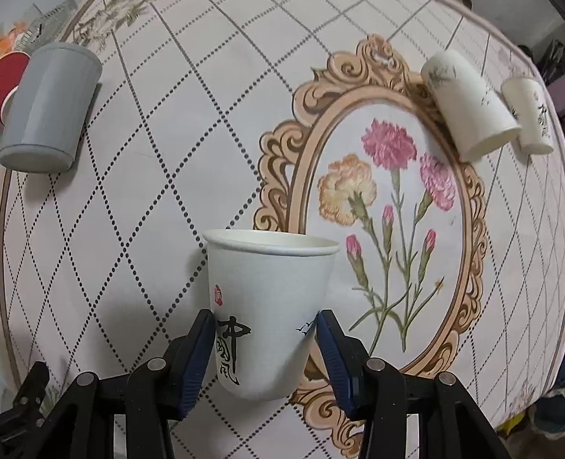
(1) The spot at pixel (267, 257) and the spot at pixel (157, 272): how much farther off is the second one, in cm? No need to be exact. Tell me briefly.
Solution: Approximately 7 cm.
(2) How far is the white paper cup located at (267, 312) located from the spot at pixel (450, 170), in cm? No need to be exact. Tell me briefly.
Solution: 19 cm or so.
(3) Need depth of the spot at pixel (404, 107) from the camera. (in cm) No need to be exact. Tell me briefly.
Solution: Maybe 18 cm.
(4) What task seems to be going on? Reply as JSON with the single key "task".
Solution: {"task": "picking up or placing a white cup"}
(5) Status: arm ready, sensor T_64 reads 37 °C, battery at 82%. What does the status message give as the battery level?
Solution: 82%
(6) What is the depth separation between the white paper cup located at (267, 312) and the spot at pixel (333, 452), the farther of the two, in cm? No need to be exact. Tell me briefly.
Solution: 6 cm more distance.
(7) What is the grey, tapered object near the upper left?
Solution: It is a grey cup.
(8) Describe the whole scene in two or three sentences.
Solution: Several cups sit on a pale surface decorated with a dotted diamond lattice and a flower design in an ornate brown frame. A white cup stands near the middle, close to dark gripper fingers at the bottom of the view. Other cups, including a grey one, lie toward the upper corners.
